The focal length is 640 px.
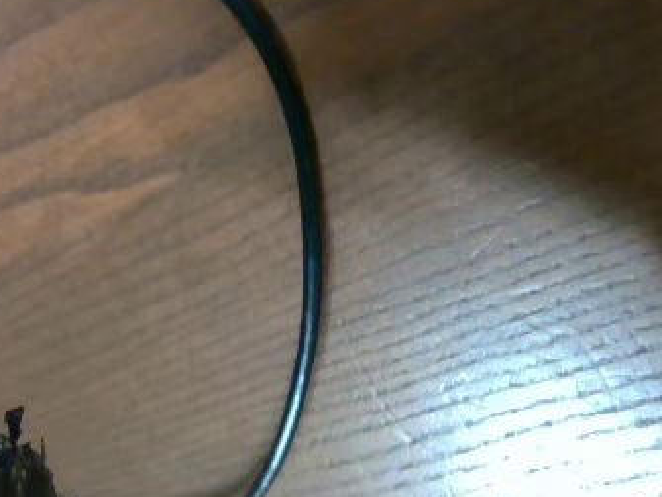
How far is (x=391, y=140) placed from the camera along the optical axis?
0.459 ft

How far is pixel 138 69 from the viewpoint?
0.524ft

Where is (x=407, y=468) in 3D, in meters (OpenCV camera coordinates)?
(0.019, 0.054, 0.156)

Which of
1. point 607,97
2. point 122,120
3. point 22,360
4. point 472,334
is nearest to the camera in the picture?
point 607,97

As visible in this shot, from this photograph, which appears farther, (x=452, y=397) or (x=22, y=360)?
(x=22, y=360)

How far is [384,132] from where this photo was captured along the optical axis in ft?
0.46

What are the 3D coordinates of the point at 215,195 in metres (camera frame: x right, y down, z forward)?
(-0.028, -0.013, 0.159)

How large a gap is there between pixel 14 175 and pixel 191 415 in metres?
0.08

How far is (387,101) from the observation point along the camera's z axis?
0.454 ft

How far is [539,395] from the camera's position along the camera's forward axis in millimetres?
140

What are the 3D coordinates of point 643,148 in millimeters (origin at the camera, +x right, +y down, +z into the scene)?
(61, -20, 122)

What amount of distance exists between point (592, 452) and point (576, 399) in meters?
0.01

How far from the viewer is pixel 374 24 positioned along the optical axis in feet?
0.45

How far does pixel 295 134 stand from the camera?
0.484 ft

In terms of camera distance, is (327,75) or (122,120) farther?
(122,120)

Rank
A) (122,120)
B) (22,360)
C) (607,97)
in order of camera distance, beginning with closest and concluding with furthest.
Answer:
1. (607,97)
2. (122,120)
3. (22,360)

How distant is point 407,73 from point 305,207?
0.04 m

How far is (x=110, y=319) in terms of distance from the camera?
180 mm

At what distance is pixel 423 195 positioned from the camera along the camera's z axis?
0.459ft

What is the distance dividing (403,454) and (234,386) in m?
0.05

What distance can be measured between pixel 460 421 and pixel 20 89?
14.3cm

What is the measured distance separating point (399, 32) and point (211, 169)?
0.06 metres

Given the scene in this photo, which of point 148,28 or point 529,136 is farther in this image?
point 148,28
